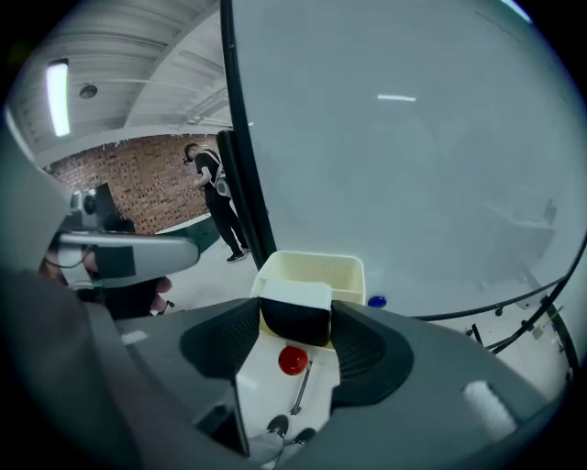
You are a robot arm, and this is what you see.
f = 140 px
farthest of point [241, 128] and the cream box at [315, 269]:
The cream box at [315, 269].
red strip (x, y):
No red strip visible.
